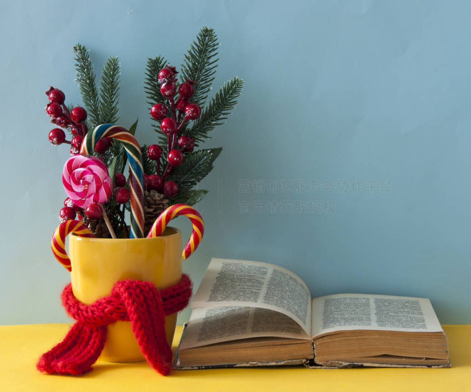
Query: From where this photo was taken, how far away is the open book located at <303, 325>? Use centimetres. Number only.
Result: 56.3
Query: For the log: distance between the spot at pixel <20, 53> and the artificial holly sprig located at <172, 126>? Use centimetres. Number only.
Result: 19.1
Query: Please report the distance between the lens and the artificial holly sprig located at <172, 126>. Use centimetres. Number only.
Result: 58.3
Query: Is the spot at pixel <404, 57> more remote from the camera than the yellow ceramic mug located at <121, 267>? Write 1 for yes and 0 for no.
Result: 1
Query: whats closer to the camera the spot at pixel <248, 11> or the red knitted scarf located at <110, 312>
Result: red knitted scarf located at <110, 312>
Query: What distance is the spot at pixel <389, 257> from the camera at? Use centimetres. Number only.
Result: 67.4
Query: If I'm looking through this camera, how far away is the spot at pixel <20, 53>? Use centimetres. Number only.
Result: 65.4
